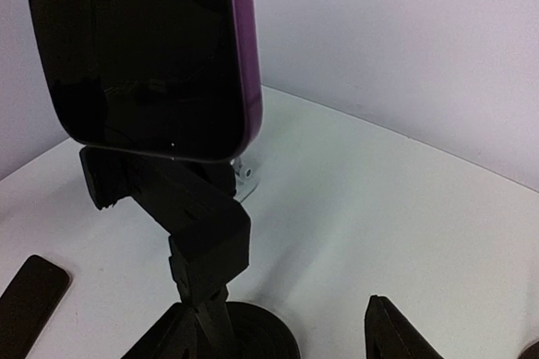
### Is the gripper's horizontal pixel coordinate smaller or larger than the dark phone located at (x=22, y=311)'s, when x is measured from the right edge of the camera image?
smaller

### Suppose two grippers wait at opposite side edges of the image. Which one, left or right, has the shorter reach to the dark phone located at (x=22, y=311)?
left

